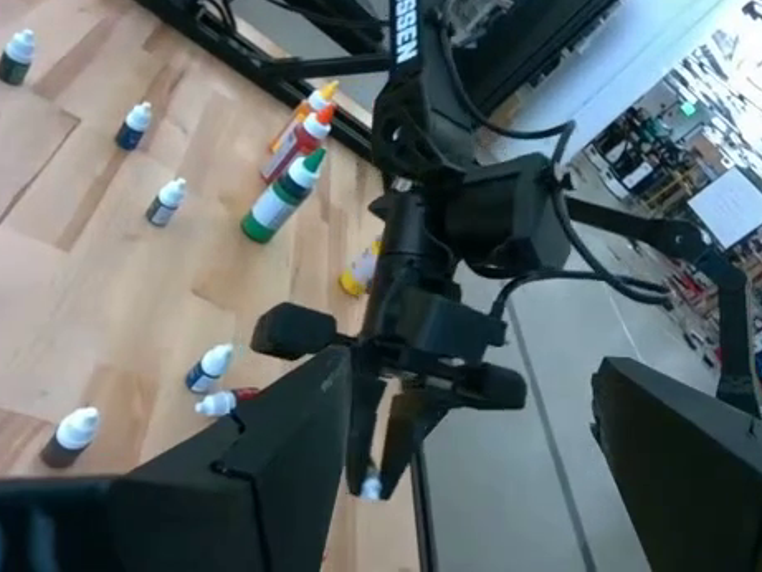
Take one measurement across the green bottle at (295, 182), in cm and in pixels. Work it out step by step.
Actual size ≈ 10.8 cm
Edge pixels: (248, 237), (323, 151)
Apparent size = √((323 - 248)² + (237 - 151)²) = 114 px
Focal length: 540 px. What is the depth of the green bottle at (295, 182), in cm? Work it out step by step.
Depth = focal length · actual size / apparent size = 540 · 10.8 / 114 = 51.2 cm
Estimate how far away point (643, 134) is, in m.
4.818
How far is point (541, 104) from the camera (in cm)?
372.5
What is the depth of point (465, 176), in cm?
33.7
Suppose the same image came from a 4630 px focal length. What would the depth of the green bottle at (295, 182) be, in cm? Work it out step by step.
Depth = focal length · actual size / apparent size = 4630 · 10.8 / 114 = 438.6 cm
